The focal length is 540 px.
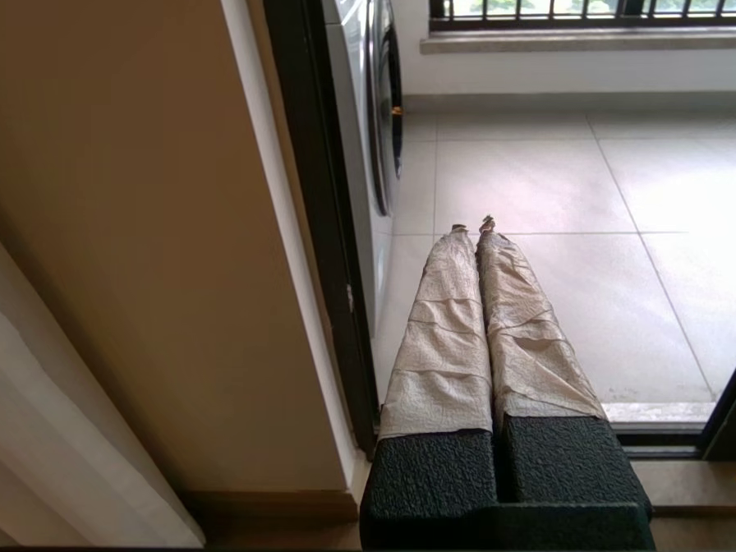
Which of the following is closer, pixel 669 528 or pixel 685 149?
pixel 669 528

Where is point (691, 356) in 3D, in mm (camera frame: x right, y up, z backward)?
(742, -184, -1147)

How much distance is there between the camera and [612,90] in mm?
1912

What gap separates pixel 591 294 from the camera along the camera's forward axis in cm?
129.5

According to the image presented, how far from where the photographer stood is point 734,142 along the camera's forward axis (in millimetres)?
1679

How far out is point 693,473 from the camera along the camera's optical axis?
930 millimetres

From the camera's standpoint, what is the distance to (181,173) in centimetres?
44.5

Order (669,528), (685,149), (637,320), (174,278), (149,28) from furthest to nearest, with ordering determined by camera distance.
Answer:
(685,149) > (637,320) > (669,528) > (174,278) > (149,28)

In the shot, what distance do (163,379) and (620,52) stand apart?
1900mm

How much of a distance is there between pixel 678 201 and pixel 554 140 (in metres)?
0.474

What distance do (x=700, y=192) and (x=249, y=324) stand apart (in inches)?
59.73

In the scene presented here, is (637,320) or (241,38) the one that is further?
(637,320)

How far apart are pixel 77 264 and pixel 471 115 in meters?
1.698

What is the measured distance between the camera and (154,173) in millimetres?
442

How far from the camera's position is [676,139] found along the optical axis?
5.671 feet

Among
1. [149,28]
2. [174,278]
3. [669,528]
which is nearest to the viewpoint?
[149,28]

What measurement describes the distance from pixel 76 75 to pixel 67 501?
362 mm

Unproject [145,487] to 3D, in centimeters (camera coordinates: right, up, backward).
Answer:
(-23.2, -22.3, -58.8)

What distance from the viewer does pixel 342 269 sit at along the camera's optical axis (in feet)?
2.097

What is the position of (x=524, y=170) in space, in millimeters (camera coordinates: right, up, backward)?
(510, 344, -1691)

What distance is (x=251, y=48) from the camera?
0.430m

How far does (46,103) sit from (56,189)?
71 mm

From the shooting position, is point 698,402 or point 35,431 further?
point 698,402
